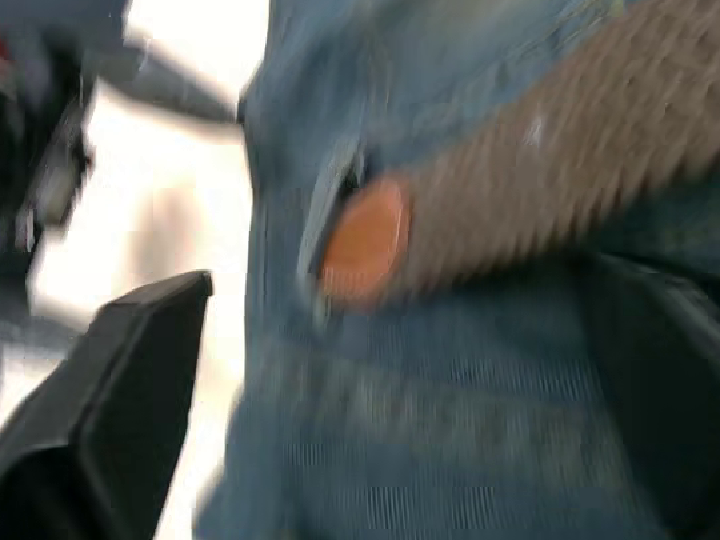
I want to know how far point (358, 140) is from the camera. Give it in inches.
roughly 6.9 inches

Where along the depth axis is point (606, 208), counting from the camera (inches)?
roughly 3.2 inches

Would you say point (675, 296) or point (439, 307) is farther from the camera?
point (439, 307)

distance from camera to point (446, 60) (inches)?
roughly 6.1 inches

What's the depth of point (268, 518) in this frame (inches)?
roughly 5.4 inches

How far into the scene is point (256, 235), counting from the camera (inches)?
roughly 8.1 inches

